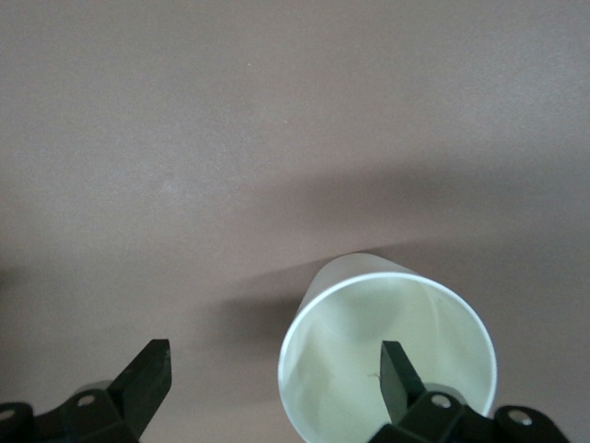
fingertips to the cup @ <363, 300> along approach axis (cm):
4
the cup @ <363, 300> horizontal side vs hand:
right
